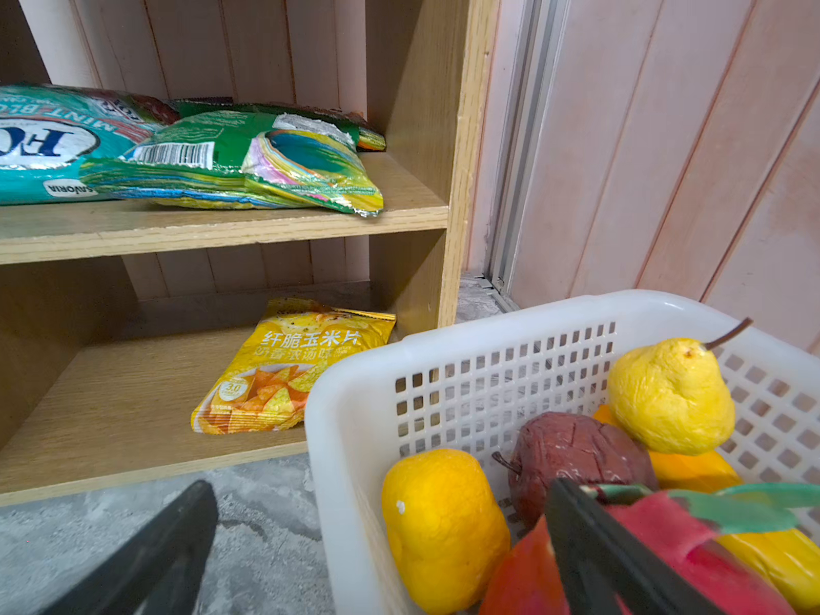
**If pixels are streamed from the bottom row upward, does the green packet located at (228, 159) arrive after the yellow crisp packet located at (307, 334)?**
yes

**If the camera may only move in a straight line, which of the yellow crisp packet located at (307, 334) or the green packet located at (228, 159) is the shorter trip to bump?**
the green packet

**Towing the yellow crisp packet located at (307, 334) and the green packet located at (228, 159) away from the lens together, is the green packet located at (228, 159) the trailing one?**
yes

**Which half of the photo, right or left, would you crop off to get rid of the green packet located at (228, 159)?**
left

